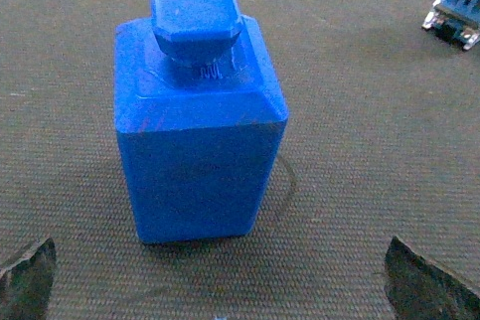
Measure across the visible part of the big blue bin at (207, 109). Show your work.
Actual size ≈ 4.5 cm
Edges: (114, 118), (284, 103)
Size in pixels = √((284 - 114)² + (118 - 103)²) = 171 px
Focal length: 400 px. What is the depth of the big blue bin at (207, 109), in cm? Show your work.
Distance from the camera = focal length · actual size / size in pixels = 400 · 4.5 / 171 = 10.5 cm
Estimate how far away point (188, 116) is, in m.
0.10
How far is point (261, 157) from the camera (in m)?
0.12
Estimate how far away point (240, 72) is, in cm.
10.6
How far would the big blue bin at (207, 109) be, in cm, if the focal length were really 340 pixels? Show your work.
Distance from the camera = focal length · actual size / size in pixels = 340 · 4.5 / 171 = 8.9 cm
